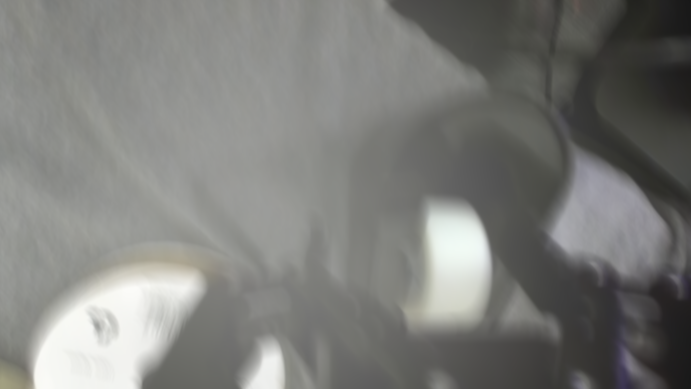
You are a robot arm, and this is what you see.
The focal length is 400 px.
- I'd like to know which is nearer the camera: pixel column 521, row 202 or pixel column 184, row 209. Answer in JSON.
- {"answer": "pixel column 521, row 202"}
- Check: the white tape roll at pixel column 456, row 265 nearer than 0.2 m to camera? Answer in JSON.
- {"answer": true}
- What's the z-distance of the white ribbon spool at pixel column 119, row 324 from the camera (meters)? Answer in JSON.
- {"answer_m": 0.160}
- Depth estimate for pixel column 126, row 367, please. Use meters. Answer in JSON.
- {"answer_m": 0.165}
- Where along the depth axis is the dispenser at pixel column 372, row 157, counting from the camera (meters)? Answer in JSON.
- {"answer_m": 0.147}
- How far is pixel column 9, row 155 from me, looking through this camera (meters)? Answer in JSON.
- {"answer_m": 0.155}
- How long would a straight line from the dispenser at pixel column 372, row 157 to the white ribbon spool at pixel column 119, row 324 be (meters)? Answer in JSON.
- {"answer_m": 0.122}
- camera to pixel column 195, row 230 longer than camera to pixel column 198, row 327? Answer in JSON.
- {"answer": true}
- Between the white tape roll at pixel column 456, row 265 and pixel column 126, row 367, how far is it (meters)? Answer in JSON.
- {"answer_m": 0.141}
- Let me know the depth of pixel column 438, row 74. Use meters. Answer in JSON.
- {"answer_m": 0.177}
